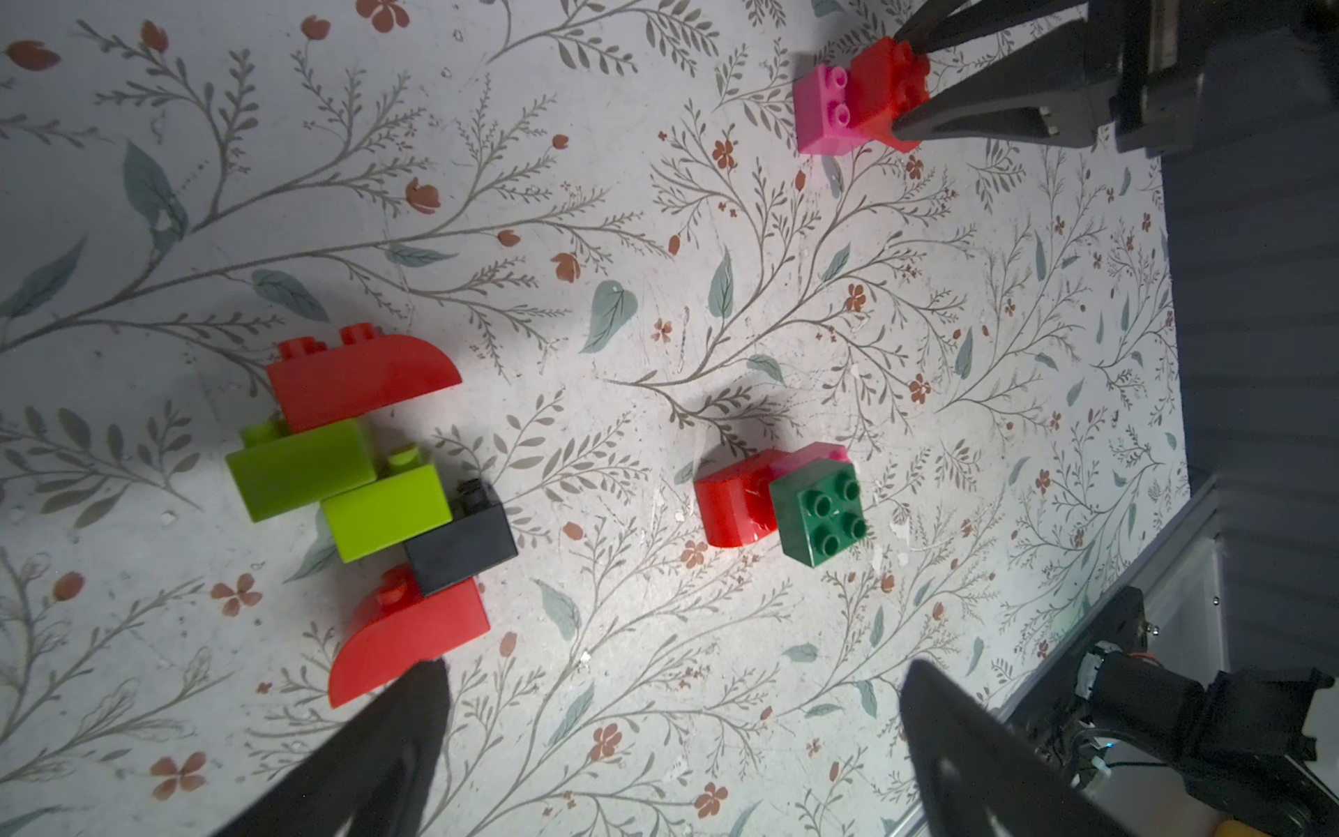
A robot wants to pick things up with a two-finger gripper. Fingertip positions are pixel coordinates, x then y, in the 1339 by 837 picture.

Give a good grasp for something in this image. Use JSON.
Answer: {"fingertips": [[759, 566], [795, 429]]}

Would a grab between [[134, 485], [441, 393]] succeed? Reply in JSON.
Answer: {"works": false, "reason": "finger_hits_object"}

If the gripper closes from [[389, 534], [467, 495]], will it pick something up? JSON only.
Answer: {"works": false, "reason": "too_narrow"}

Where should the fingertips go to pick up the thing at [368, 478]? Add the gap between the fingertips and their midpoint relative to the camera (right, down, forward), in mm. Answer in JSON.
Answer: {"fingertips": [[243, 541], [511, 446]], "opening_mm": 85, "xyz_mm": [-97, 24, 164]}

